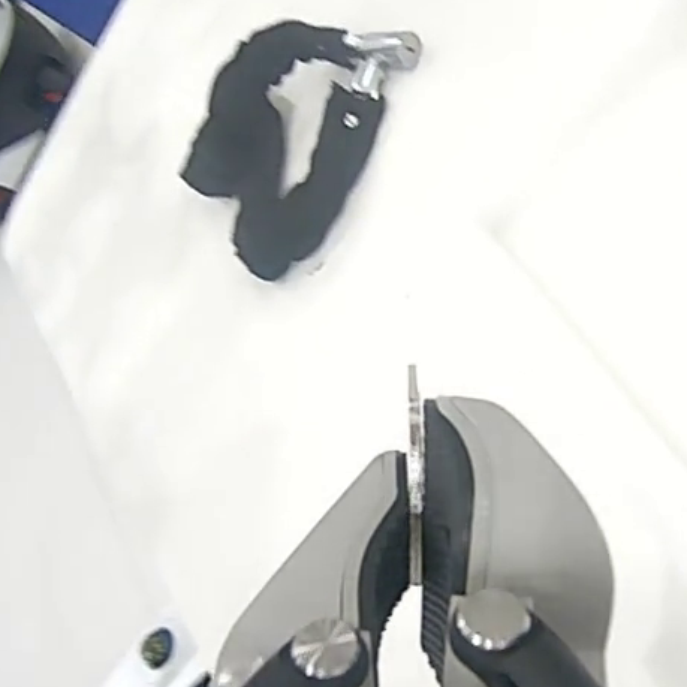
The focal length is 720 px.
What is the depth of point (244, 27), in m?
0.530
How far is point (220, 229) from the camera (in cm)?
48.4
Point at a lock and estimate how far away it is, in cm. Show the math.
Position in the image: (283, 142)
Opposite edges: (233, 243), (335, 26)
Apparent size = √((335 - 233)² + (243 - 26)²) = 240 px
Real size ≈ 13.9 cm
Distance = focal length · real size / apparent size = 720 · 13.9 / 240 = 41.7 cm
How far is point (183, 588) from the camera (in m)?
0.406
